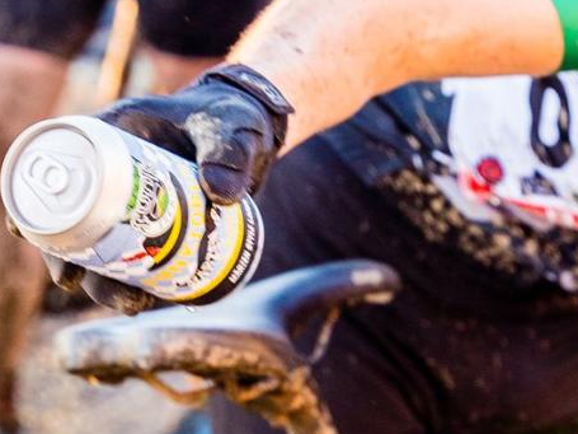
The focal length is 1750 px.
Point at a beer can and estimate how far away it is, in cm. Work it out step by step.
Location: (127, 210)
Edges: (8, 154), (254, 271)
Span in the image = √((254 - 8)² + (271 - 154)²) = 272 px
Real span ≈ 12.4 cm
Depth = focal length · real span / span in the image = 1750 · 12.4 / 272 = 79.8 cm
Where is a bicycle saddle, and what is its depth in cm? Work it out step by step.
Location: (228, 327)
Edges: (62, 365), (400, 284)
Span in the image = √((400 - 62)² + (365 - 284)²) = 348 px
Real span ≈ 21.5 cm
Depth = focal length · real span / span in the image = 1750 · 21.5 / 348 = 108.1 cm
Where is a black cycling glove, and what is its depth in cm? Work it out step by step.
Location: (202, 136)
Edges: (79, 288), (262, 77)
Span in the image = √((262 - 79)² + (288 - 77)²) = 279 px
Real span ≈ 13.6 cm
Depth = focal length · real span / span in the image = 1750 · 13.6 / 279 = 85.3 cm
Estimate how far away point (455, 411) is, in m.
1.318
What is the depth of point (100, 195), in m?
0.775
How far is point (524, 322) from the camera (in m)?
1.305
